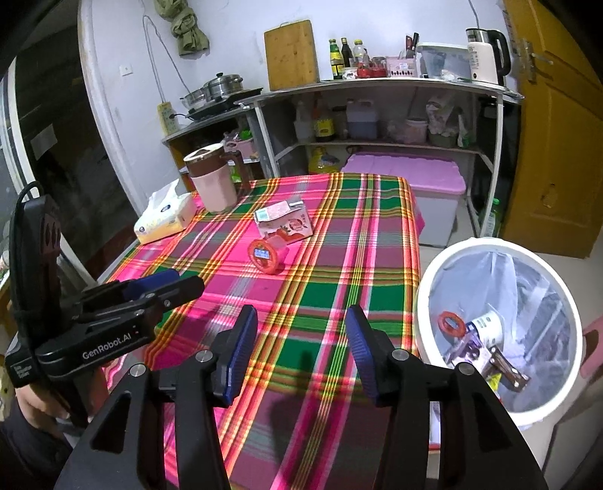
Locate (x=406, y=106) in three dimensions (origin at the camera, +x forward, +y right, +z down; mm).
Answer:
(963, 573, -786)

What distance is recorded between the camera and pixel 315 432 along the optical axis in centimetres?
14.6

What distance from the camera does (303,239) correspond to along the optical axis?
34.1 cm

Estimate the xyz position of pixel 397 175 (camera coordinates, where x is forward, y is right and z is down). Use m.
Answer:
(0.855, 0.399, -0.322)

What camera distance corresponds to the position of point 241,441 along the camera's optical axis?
147 mm

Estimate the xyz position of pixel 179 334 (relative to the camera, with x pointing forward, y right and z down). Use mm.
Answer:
(250, -150, 102)

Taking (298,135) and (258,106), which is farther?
(298,135)

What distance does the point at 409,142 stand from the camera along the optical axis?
3.086 feet

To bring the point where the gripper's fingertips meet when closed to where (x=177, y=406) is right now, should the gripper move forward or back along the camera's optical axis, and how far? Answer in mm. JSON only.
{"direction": "back", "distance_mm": 78}

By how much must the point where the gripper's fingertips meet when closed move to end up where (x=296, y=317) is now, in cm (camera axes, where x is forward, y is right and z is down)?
(11.2, -0.5, 3.2)

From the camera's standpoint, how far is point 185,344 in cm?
23.7

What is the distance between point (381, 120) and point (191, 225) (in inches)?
42.46

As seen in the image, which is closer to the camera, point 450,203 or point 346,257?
point 346,257

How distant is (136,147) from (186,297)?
142.3 cm

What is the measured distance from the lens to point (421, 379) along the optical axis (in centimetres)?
6.2

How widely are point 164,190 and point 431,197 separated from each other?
0.882 meters

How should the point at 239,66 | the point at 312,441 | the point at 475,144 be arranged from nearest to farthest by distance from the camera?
the point at 312,441 → the point at 475,144 → the point at 239,66

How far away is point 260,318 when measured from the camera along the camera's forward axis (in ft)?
0.818

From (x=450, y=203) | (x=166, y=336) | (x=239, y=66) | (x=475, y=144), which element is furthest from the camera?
(x=239, y=66)

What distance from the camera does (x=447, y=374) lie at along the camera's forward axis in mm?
66

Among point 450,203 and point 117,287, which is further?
point 450,203

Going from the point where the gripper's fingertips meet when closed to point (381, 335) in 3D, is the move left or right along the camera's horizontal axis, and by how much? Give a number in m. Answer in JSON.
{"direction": "right", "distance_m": 0.034}

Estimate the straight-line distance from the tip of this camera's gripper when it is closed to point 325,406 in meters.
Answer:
0.100

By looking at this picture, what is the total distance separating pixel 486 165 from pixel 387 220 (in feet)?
3.123

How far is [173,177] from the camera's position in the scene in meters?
1.325

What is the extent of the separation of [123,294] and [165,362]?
0.355 feet

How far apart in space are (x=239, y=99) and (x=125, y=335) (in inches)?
48.20
